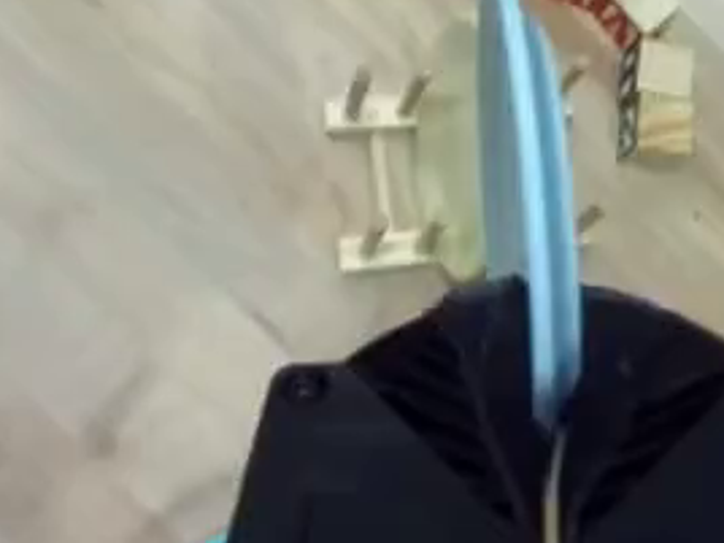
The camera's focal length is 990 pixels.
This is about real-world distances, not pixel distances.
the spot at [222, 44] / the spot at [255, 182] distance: 7.1 cm.
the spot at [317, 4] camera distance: 50.6 cm.
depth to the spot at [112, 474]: 45.9 cm.
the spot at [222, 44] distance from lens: 49.8 cm.
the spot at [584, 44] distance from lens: 51.7 cm.
